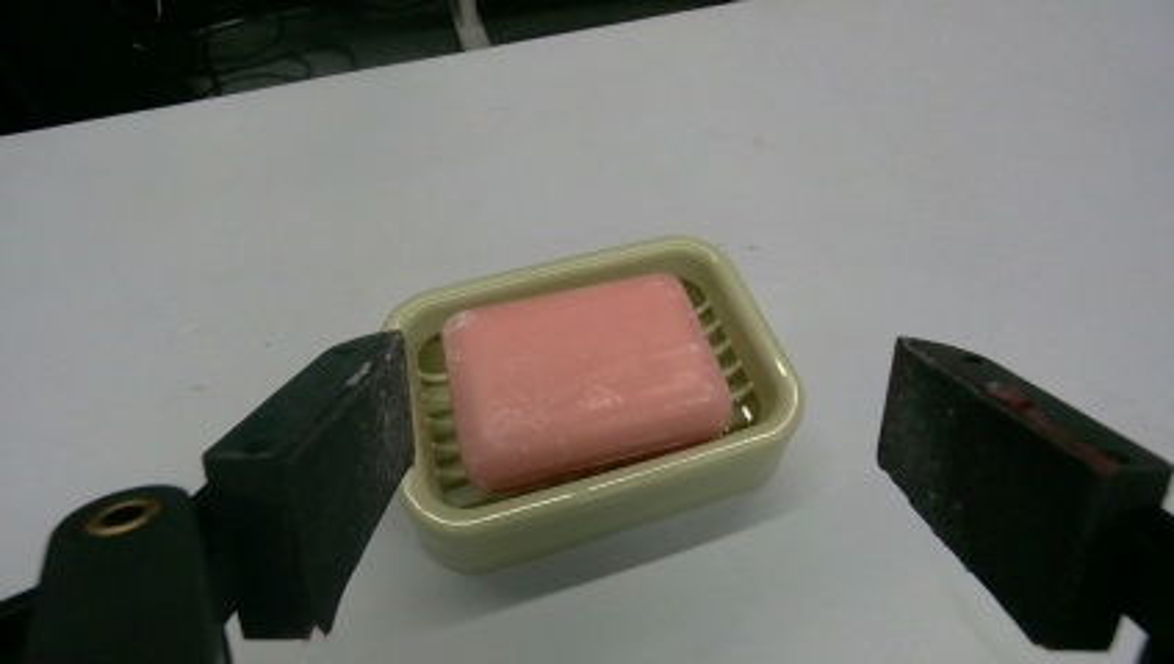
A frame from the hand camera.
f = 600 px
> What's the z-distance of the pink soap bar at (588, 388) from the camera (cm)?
It's roughly 16.5cm from the lens.
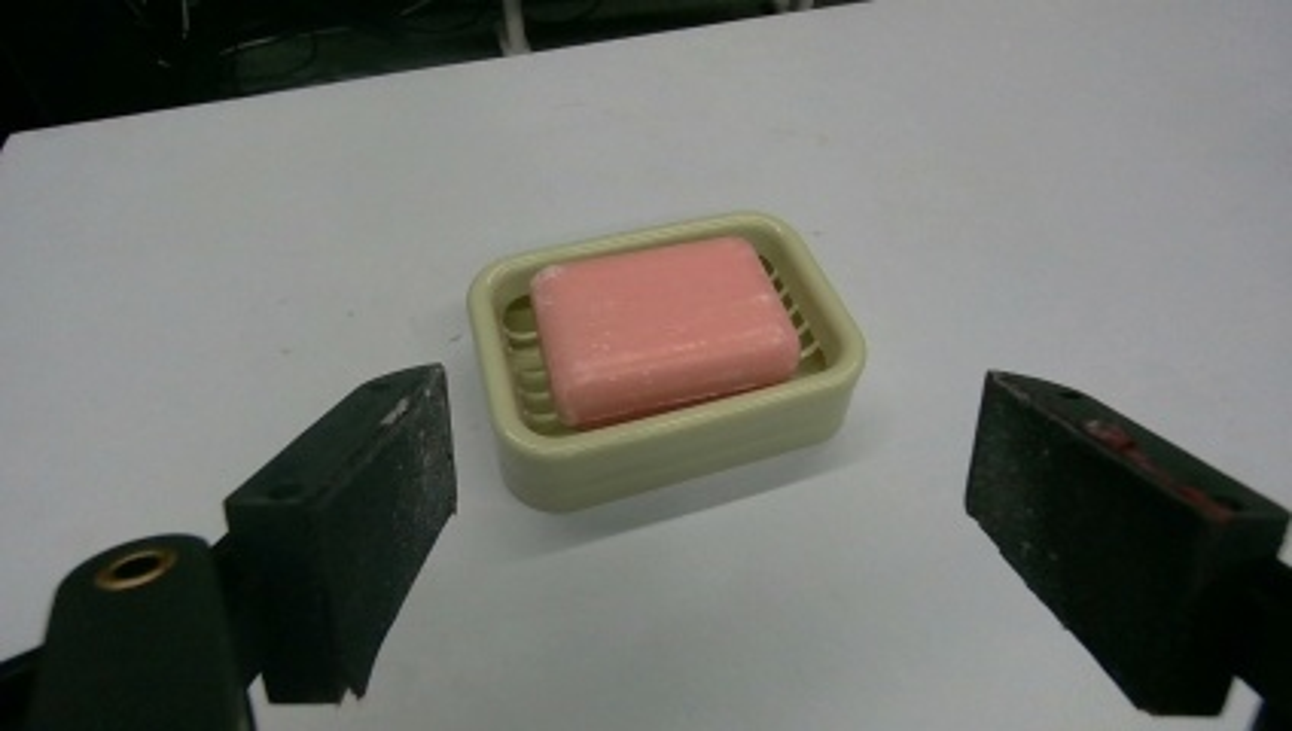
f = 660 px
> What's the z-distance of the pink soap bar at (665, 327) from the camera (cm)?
It's roughly 19.9cm from the lens.
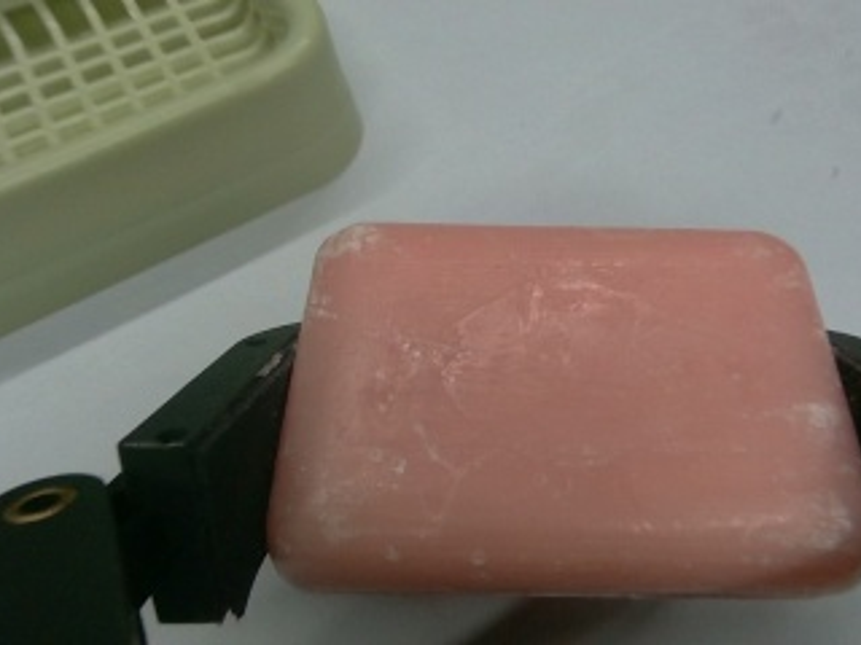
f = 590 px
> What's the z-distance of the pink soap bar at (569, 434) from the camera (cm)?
It's roughly 7.0cm from the lens.
